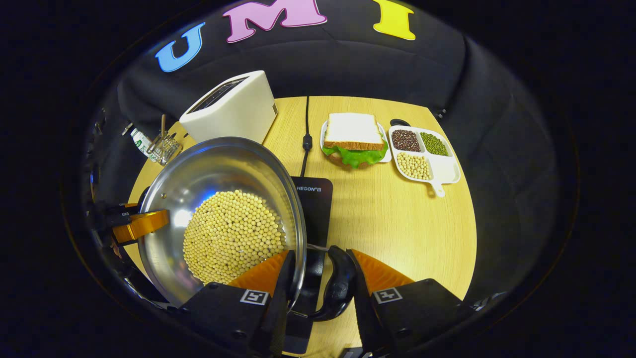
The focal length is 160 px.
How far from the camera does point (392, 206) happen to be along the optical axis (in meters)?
0.228

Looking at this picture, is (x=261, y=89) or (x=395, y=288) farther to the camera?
(x=261, y=89)

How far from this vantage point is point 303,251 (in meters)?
0.104

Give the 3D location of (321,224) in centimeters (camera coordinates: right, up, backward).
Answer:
(0.3, -6.0, -19.5)

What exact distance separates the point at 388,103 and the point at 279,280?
0.495 metres

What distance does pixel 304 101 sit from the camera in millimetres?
396

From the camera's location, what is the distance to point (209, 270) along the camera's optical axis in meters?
0.146

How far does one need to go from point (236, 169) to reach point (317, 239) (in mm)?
150

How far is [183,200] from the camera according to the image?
190 mm

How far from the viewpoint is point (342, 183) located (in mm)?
254

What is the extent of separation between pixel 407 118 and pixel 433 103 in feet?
1.319

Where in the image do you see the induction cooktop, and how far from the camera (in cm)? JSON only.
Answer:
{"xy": [313, 199], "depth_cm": 21.3}

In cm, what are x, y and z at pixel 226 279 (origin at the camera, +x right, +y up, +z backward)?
(-11.6, -13.7, -13.9)

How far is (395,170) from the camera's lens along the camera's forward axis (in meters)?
0.258

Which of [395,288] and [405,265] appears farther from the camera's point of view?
[405,265]

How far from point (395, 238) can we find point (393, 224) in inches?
0.97

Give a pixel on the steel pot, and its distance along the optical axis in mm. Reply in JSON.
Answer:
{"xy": [224, 219], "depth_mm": 186}

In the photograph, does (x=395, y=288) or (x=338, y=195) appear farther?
(x=338, y=195)

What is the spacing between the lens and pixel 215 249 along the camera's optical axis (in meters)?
0.165
